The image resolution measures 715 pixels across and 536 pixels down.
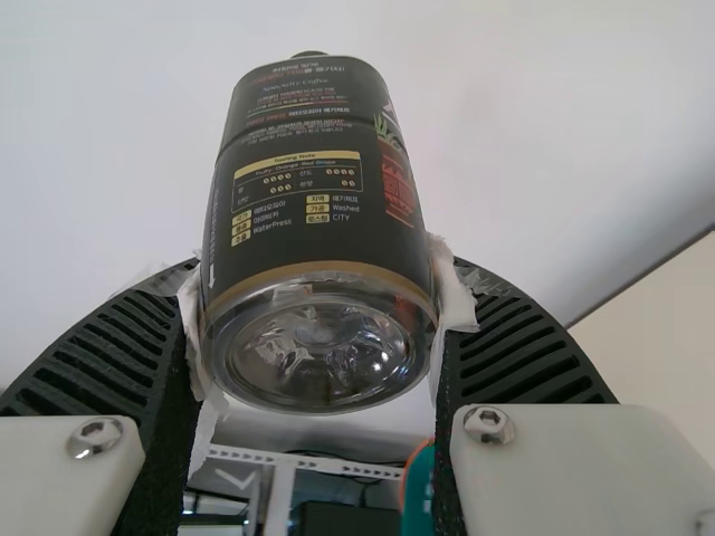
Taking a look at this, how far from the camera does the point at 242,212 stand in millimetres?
100

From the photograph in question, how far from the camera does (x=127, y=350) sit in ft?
0.276

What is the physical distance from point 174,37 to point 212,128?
7.8cm

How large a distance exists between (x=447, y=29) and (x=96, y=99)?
287 millimetres

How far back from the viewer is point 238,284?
88 mm

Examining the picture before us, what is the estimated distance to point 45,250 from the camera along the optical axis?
0.531 m

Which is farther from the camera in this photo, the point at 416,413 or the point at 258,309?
the point at 416,413

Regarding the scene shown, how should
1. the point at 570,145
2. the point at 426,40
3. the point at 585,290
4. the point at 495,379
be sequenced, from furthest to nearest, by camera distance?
the point at 585,290 > the point at 570,145 > the point at 426,40 > the point at 495,379

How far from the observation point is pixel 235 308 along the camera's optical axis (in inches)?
3.44

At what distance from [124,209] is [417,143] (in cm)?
31.4

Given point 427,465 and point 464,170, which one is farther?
point 427,465

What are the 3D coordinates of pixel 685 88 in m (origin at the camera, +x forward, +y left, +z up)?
(0.340, -0.256, 0.140)

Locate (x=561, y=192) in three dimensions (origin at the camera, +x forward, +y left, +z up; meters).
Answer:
(0.436, -0.203, 0.075)

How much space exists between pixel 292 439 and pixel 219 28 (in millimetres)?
1214

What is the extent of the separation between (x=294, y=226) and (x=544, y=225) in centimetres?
43.9

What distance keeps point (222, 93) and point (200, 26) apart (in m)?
0.052

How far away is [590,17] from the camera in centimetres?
30.5

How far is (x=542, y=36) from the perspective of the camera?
0.317 meters

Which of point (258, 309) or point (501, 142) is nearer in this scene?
point (258, 309)

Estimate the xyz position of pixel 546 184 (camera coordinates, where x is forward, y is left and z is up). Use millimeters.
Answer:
(429, -185, 82)

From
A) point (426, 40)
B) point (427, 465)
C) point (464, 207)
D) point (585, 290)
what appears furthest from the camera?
point (427, 465)

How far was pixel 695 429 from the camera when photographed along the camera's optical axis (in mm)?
391

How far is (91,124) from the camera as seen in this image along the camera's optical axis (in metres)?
0.379
